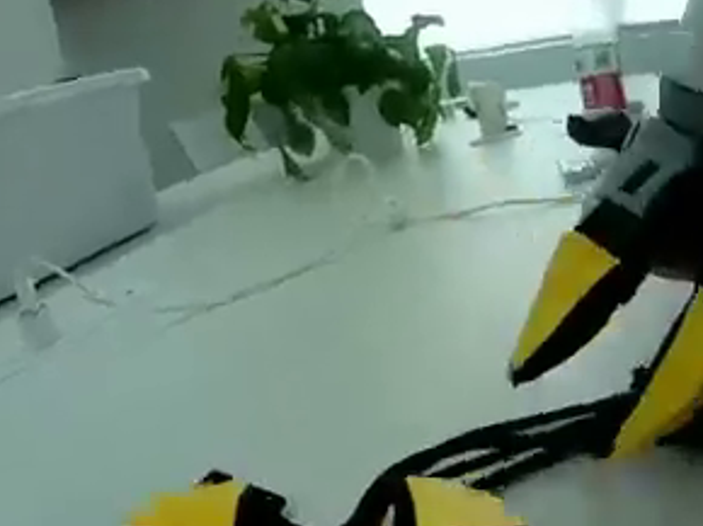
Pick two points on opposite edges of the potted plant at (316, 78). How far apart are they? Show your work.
True span ≈ 35.7 cm
Opposite edges: (221, 105), (419, 50)
Apparent span = √((419 − 221)² + (105 − 50)²) = 205 px
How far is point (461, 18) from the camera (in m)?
2.276
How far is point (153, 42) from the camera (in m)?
3.300
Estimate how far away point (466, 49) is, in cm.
232.3
